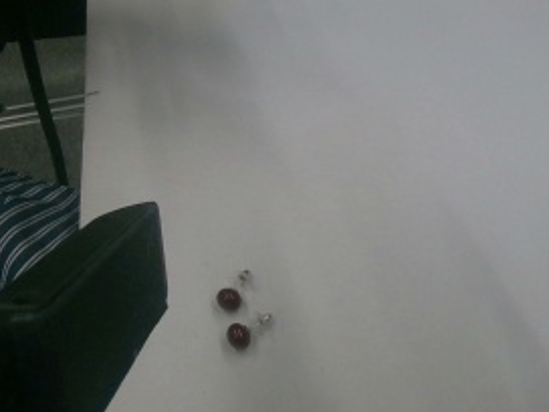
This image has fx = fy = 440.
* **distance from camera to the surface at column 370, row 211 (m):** 0.227
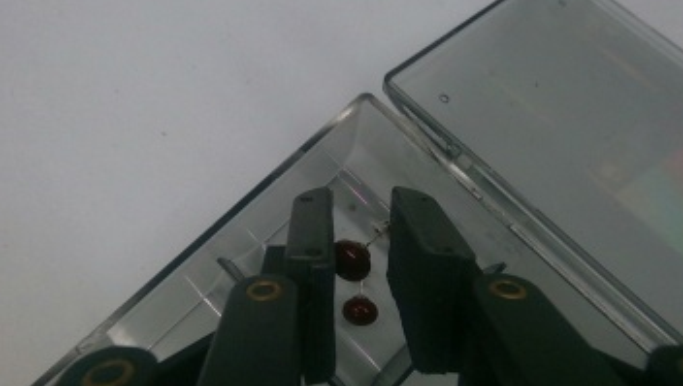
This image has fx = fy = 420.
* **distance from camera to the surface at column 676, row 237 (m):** 0.150
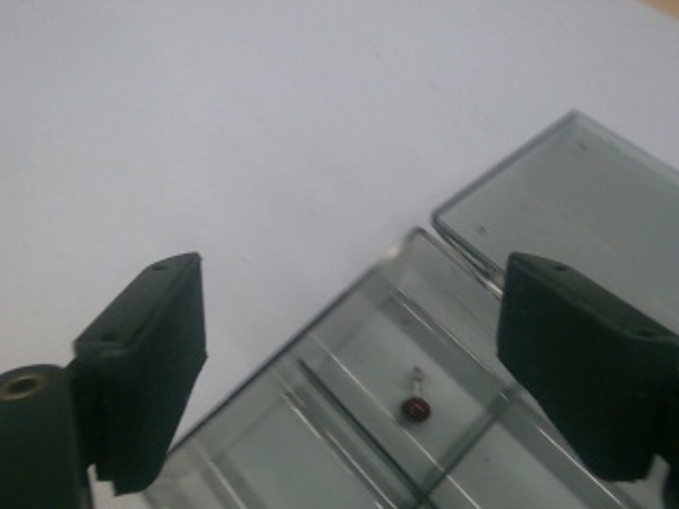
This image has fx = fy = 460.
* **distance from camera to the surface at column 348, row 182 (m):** 0.222
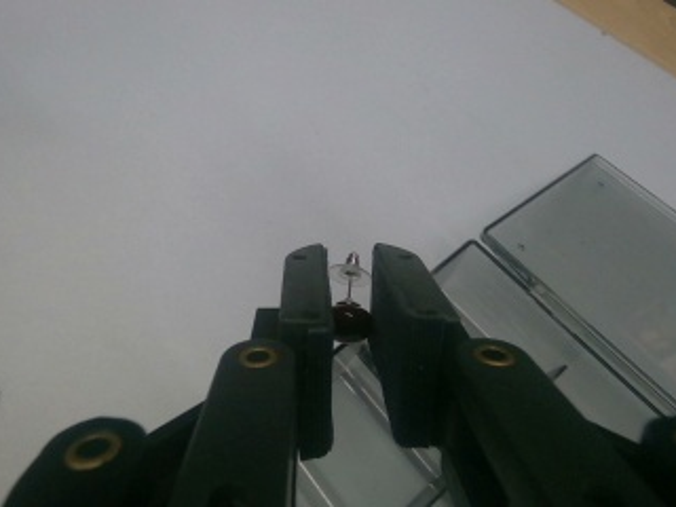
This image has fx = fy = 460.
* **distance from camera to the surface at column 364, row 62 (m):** 0.295
